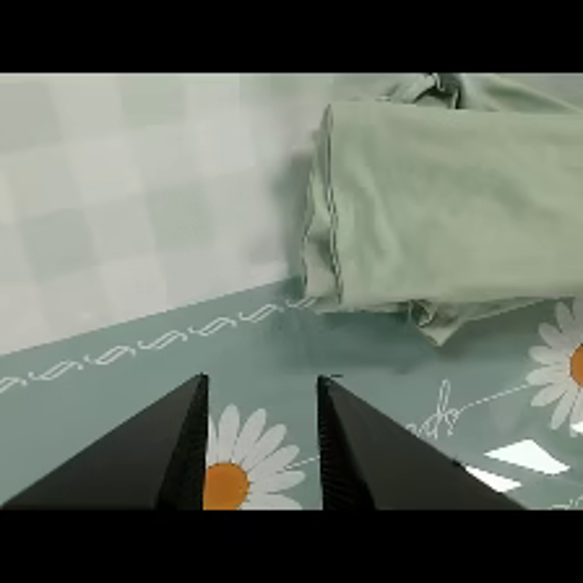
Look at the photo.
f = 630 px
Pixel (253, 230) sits 41.2 centimetres from the camera.
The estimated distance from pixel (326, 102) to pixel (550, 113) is 17.5 centimetres.
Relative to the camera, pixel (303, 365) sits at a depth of 43.4 centimetres.
